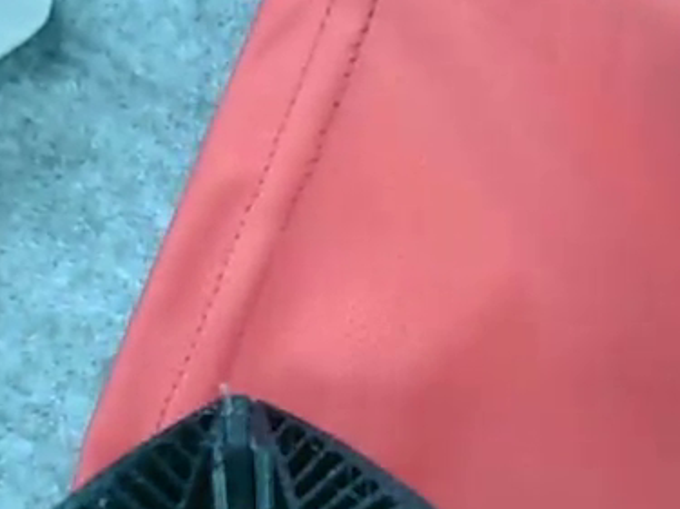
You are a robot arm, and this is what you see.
Give the depth of the spot at 378,325 relative to the camera.
Approx. 0.136 m.
Give the depth of the spot at 374,86 relative to the camera.
Approx. 0.136 m.
Give the depth of the spot at 363,44 relative to the camera.
Approx. 0.135 m.
Give the depth of the spot at 407,345 relative to the camera.
Approx. 0.136 m.
Give the depth of the spot at 191,381 relative to the camera.
Approx. 0.132 m.
Give the depth of the spot at 539,51 relative to the camera.
Approx. 0.138 m.
